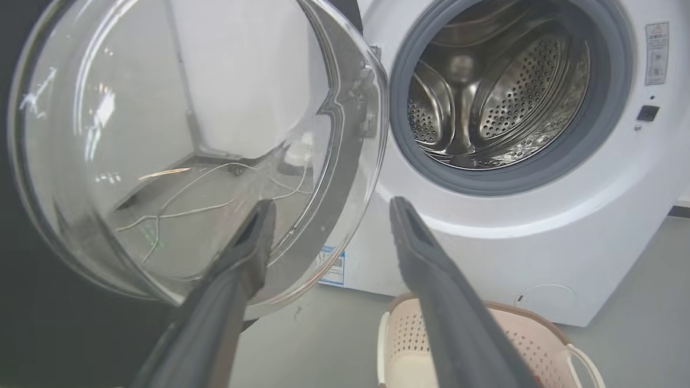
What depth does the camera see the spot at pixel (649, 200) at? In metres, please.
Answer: 0.448 metres.
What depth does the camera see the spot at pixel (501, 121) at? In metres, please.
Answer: 0.799 metres.
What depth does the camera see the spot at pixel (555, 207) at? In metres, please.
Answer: 0.505 metres.
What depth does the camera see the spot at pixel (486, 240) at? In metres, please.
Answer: 0.547 metres.
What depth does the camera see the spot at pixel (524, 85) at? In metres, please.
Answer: 0.739 metres.
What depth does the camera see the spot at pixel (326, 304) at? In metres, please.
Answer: 0.694 metres.
